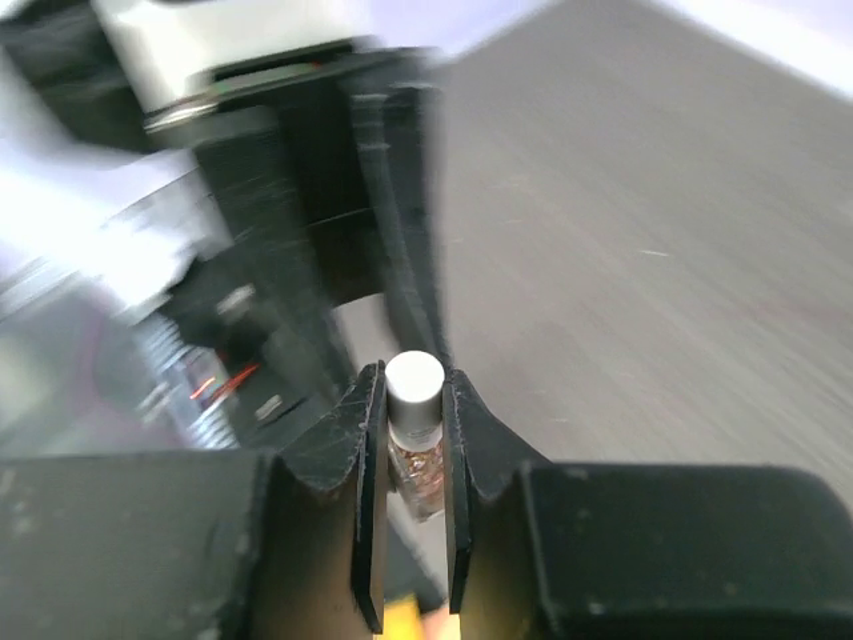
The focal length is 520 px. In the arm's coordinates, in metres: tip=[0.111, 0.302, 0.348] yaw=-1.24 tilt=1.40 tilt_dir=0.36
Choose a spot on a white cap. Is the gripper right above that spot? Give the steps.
White cap: at (413, 372)
Spot straight below the gripper: (490, 538)
Error right in the picture ≈ 0.002 m
Error up in the picture ≈ -0.005 m, after correcting for the viewing angle (in raw pixels, the point is above the landing spot)
Picture right, in the arm's axes = (cos(yaw), sin(yaw)) = (cos(-1.24), sin(-1.24)) = (0.325, -0.946)
Picture up, in the arm's axes = (-sin(yaw), cos(yaw)) = (0.946, 0.325)
Move = error right × picture right + error up × picture up = 0.002 × (0.325, -0.946) + (-0.005) × (0.946, 0.325) = (-0.004, -0.004) m
Target = tip + move = (0.111, 0.302) + (-0.004, -0.004) = (0.107, 0.298) m
Distance to move = √((-0.004)² + (-0.004)²) = 0.006 m
Lined up (within 0.02 m)? 0.006 < 0.02, so yes
